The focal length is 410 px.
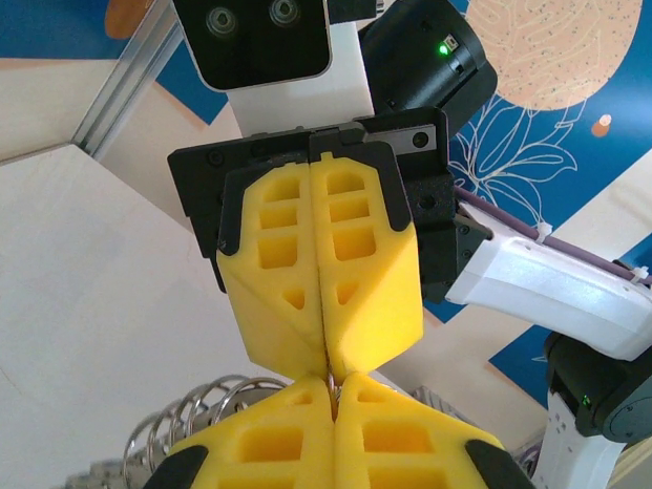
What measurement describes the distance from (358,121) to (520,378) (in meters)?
0.815

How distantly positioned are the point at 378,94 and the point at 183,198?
11.1 centimetres

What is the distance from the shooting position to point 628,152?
24.86 inches

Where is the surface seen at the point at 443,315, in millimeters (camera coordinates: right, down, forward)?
(217, 130, 757)

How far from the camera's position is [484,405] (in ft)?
2.749

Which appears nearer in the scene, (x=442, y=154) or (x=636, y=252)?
(x=442, y=154)

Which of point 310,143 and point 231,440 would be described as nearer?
point 231,440

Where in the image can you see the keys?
[200, 411]

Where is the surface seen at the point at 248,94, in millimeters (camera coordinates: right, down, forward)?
(-27, -52, 144)

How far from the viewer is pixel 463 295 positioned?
10.38 inches

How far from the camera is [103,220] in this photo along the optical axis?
1.654ft

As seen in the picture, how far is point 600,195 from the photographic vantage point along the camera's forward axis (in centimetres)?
65.9

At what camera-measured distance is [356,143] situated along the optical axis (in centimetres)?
12.9

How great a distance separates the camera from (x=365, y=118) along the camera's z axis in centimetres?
15.1

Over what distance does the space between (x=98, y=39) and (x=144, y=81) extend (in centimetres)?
12.0

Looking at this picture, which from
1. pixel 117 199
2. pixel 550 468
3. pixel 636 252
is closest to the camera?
pixel 550 468

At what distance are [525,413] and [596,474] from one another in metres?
0.507

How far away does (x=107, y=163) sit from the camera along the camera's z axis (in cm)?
65.5
